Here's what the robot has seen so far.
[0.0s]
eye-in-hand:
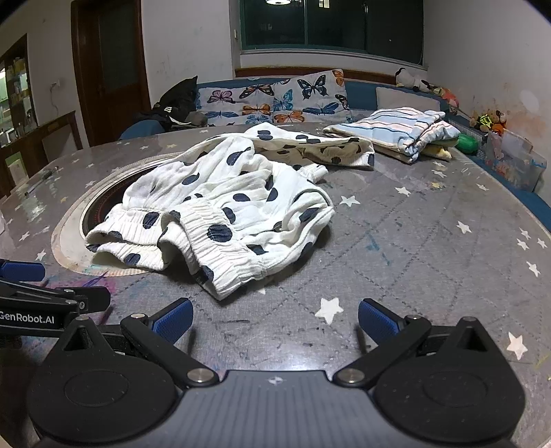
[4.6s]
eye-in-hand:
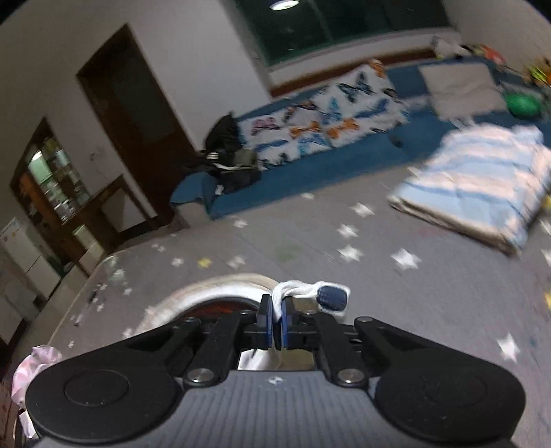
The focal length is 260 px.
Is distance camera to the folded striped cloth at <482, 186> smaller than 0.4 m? yes
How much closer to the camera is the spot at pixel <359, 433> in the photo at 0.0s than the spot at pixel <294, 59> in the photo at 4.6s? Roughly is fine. 2.0 m
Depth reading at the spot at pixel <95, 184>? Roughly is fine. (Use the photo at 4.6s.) 2.6 m
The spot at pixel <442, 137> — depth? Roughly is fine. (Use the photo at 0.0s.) 0.4 m
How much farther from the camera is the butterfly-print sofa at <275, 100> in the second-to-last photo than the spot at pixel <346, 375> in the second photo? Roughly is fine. 1.7 m
